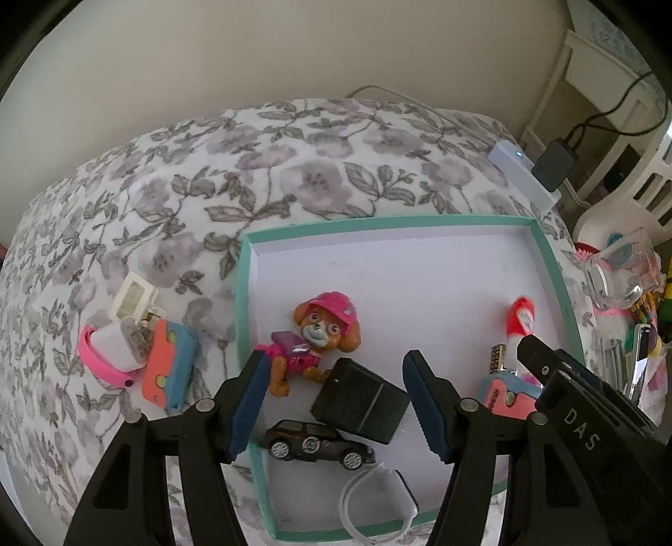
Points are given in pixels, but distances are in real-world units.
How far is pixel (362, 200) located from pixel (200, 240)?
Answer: around 16.2 centimeters
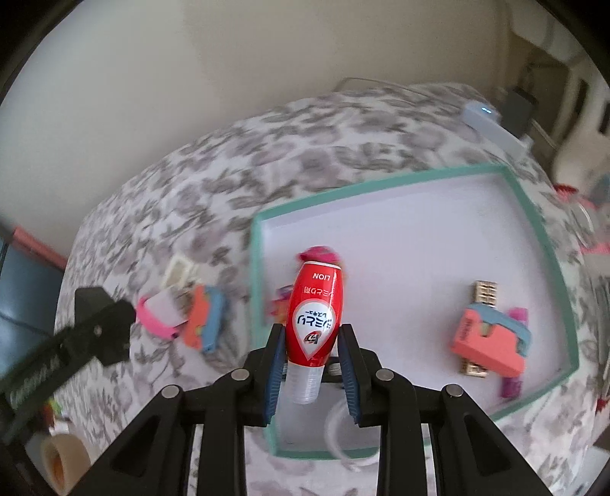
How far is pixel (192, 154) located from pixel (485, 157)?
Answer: around 51.0 centimeters
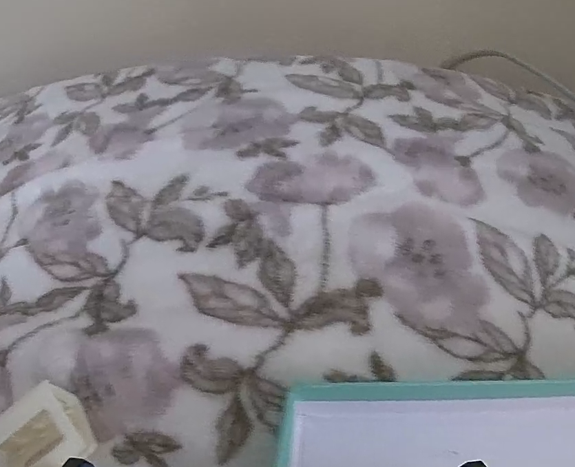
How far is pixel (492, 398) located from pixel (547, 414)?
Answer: around 3.7 centimeters
